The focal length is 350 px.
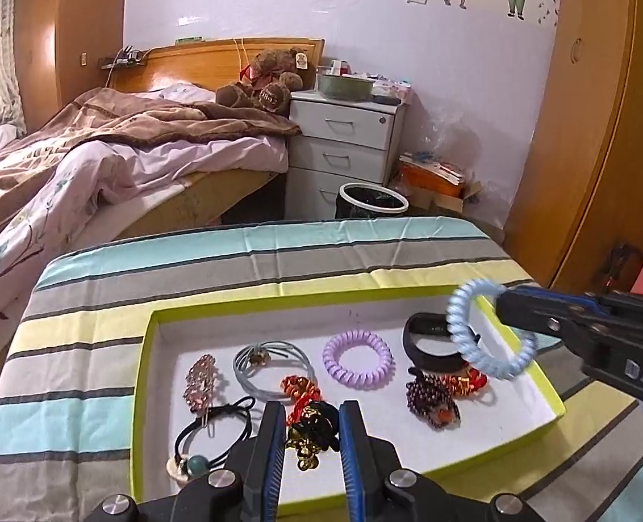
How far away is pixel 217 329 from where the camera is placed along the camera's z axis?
0.837 ft

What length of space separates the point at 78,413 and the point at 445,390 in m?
0.259

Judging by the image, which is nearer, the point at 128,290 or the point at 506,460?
the point at 506,460

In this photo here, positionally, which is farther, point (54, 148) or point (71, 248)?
point (54, 148)

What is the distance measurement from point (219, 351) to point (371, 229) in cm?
25.7

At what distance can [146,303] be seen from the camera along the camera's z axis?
0.286 metres

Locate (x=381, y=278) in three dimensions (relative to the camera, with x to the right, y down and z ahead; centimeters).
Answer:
(6.1, 1.7, 35.2)

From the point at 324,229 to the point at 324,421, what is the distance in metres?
0.324

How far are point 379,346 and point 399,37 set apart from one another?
5.378ft

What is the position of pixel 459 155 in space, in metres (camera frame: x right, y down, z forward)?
(0.663, -0.532, 1.557)

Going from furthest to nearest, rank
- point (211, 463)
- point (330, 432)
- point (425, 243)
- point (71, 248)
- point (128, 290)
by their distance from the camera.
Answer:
1. point (71, 248)
2. point (425, 243)
3. point (128, 290)
4. point (211, 463)
5. point (330, 432)

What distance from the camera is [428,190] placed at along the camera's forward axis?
4.814 ft

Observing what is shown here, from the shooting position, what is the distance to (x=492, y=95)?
1363 millimetres

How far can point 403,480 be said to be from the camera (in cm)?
6.9

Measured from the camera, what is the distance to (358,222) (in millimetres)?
443

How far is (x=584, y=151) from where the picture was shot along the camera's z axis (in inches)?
30.62

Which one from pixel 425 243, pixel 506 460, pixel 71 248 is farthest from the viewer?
pixel 71 248

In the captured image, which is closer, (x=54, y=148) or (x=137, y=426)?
(x=137, y=426)

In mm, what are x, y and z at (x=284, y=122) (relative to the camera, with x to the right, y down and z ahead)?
(-135, -536, 1260)

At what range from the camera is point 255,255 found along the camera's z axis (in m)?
0.363

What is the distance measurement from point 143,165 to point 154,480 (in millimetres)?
846

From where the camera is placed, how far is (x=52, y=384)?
193 mm

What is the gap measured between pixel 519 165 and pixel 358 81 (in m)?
0.892
